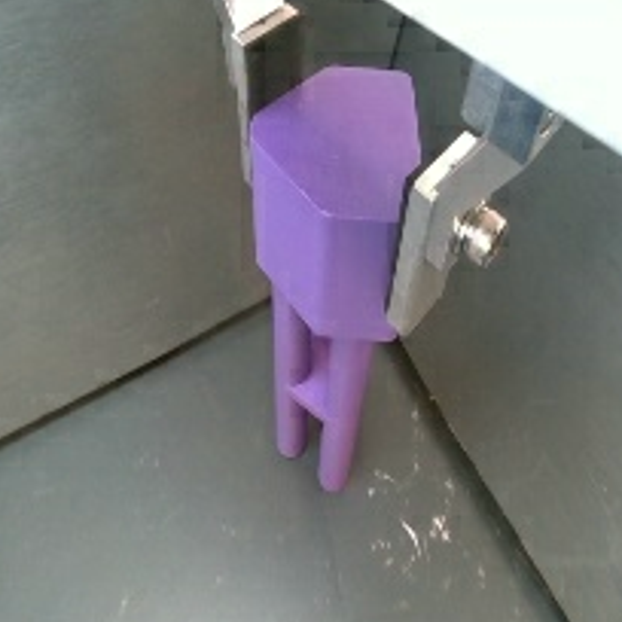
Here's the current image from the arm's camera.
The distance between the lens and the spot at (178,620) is 21.6 centimetres.
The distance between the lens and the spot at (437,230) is 11.4 centimetres.
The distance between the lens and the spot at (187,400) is 27.0 centimetres.
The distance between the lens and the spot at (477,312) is 25.0 centimetres.
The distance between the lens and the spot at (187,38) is 26.3 centimetres.
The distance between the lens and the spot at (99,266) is 25.8 centimetres.
